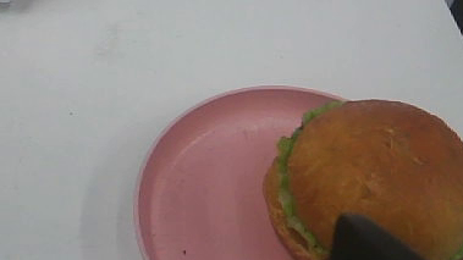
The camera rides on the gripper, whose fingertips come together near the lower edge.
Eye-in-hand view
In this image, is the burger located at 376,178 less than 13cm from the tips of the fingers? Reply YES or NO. NO.
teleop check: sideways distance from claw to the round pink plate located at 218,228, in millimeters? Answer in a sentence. The sideways correction needed to align the end effector with the round pink plate located at 218,228 is 43mm to the right.
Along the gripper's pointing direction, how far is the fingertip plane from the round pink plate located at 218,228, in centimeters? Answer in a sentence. The fingertips would draw even with the round pink plate located at 218,228 after a forward move of 23.0cm.
